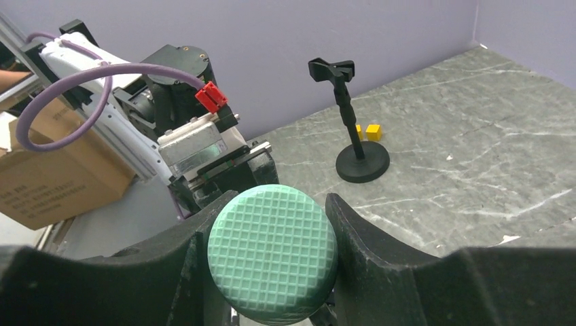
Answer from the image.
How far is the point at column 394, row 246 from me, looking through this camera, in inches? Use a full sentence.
The distance from the camera to the point at column 394, row 246 is 3.1 in.
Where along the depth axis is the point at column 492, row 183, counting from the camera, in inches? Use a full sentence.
The point at column 492, row 183 has a depth from the camera of 18.8 in.
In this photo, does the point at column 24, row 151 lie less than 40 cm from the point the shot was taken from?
no
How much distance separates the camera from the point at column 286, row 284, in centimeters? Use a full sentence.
The distance from the camera to the point at column 286, row 284 is 8.3 cm.
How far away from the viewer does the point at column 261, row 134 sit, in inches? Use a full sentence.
The range from the camera to the point at column 261, row 134 is 34.7 in.
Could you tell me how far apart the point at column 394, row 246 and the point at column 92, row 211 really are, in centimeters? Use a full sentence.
The distance from the point at column 394, row 246 to the point at column 92, row 211 is 100.2 cm.
